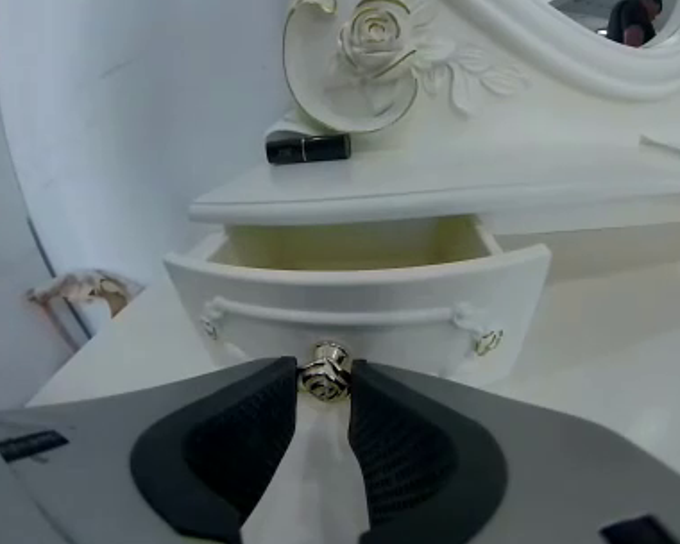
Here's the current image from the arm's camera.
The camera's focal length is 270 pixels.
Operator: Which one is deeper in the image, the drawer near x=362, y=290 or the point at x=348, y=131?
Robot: The farther one is the point at x=348, y=131.
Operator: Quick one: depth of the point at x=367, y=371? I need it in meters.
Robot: The camera is 0.104 meters from the point at x=367, y=371.
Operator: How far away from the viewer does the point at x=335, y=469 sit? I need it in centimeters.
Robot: Maybe 12.0 centimeters.
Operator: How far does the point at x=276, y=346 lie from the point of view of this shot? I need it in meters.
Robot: Depth: 0.122 meters.
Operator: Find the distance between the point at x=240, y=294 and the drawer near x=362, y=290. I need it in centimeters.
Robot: Somewhere around 5.2 centimeters.
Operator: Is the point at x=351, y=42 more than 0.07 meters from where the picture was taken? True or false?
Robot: True.
